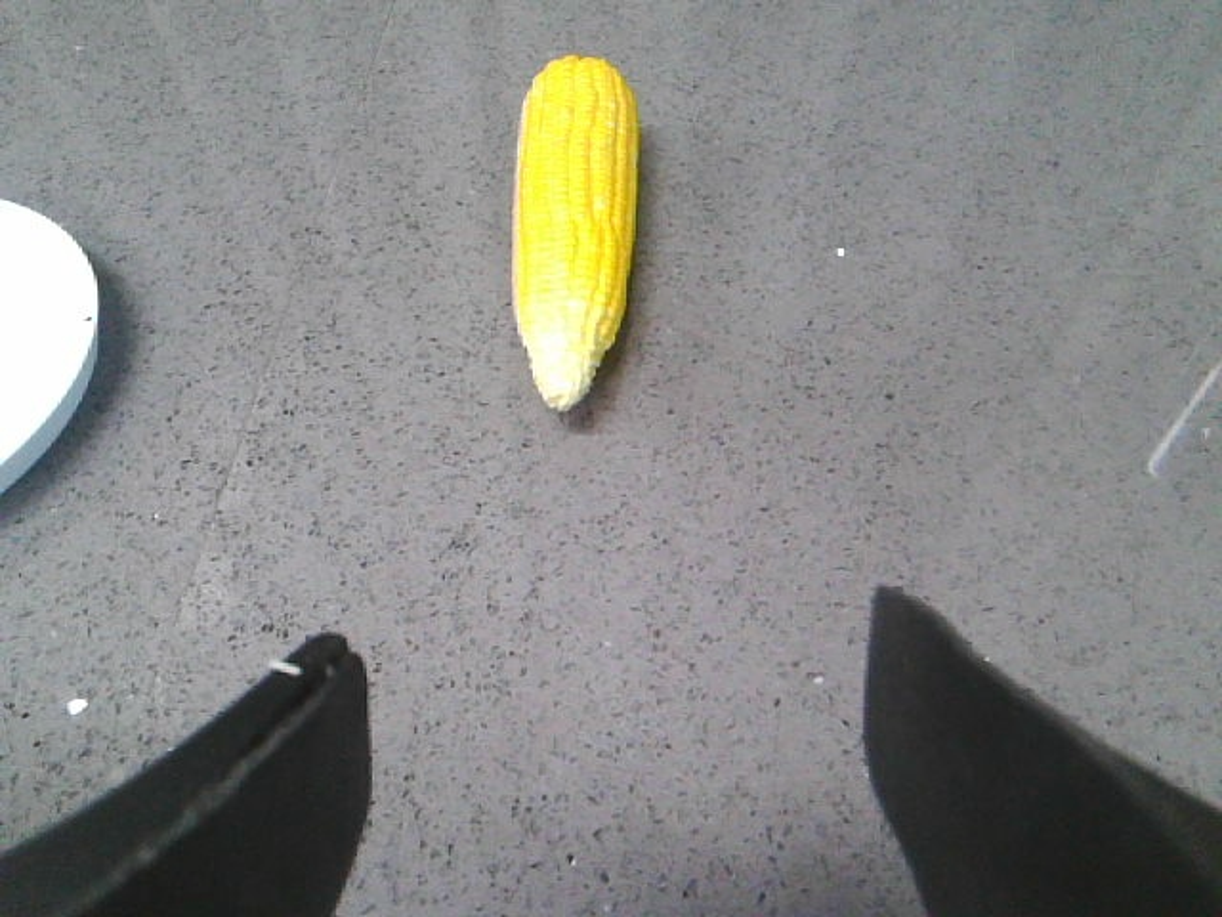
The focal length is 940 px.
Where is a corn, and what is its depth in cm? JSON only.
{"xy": [579, 138], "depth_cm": 37.6}
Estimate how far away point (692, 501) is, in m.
0.326
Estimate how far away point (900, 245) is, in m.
0.407
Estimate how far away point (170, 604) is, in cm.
30.0
